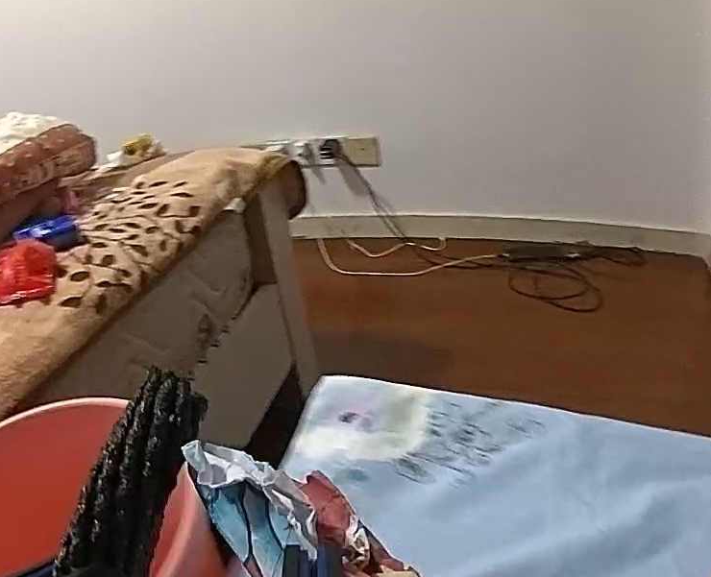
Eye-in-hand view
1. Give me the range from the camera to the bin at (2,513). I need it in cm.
32.8
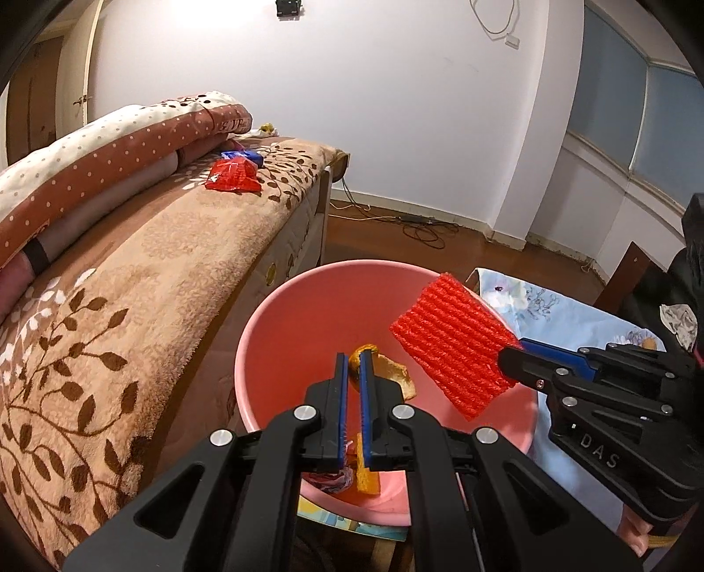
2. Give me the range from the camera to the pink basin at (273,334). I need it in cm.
20.1
